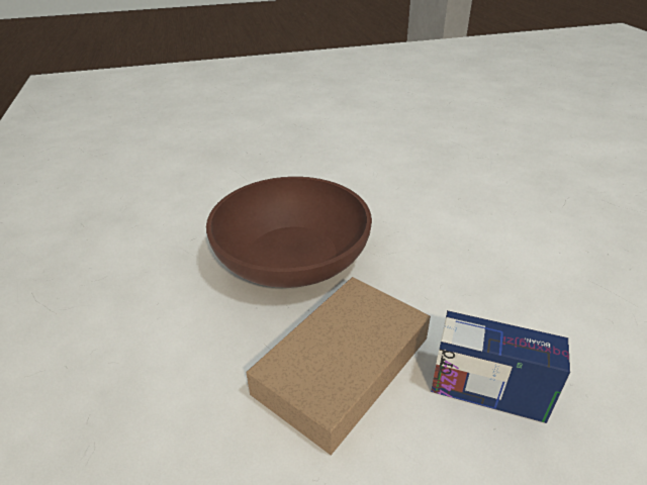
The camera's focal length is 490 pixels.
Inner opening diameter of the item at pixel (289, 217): 0.126 m
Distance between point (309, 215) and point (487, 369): 0.223 m
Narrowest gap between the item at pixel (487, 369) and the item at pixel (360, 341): 0.015 m
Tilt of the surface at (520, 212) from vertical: 90 deg
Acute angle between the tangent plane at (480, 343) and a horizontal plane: 1 deg
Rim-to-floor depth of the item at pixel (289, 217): 0.037 m
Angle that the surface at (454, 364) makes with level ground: 90 deg
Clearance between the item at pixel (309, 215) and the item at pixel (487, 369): 0.087 m
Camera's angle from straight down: 52 deg
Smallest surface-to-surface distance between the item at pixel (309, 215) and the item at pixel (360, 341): 0.009 m
